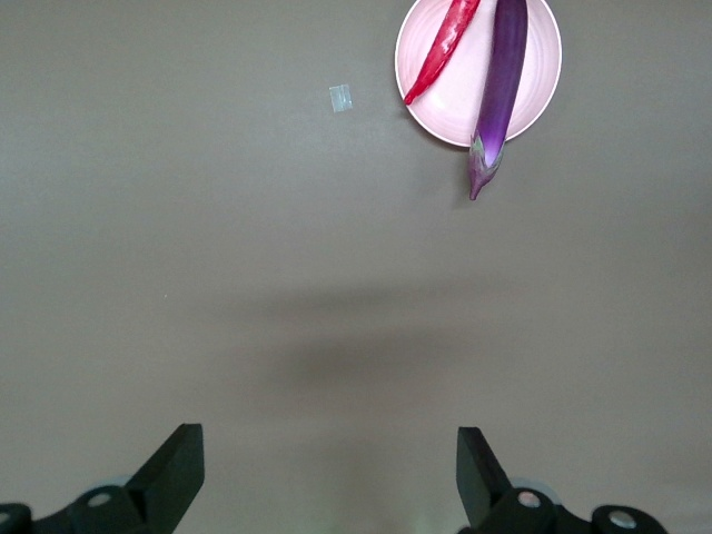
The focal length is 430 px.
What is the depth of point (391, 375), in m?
0.60
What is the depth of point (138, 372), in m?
0.60
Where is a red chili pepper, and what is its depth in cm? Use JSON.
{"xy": [438, 58], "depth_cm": 50.2}
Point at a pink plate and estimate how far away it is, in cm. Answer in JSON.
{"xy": [446, 110], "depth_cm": 53.4}
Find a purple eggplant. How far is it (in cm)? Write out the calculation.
Position in the image: (495, 100)
Edge pixels: (482, 97), (513, 102)
Size in pixels = sqrt((513 - 482)^2 + (102 - 97)^2) = 31 px
Physical size: about 3.5 cm
Depth = focal length * physical size / size in pixels = 430 * 3.5 / 31 = 48.5 cm
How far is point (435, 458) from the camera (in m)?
0.62
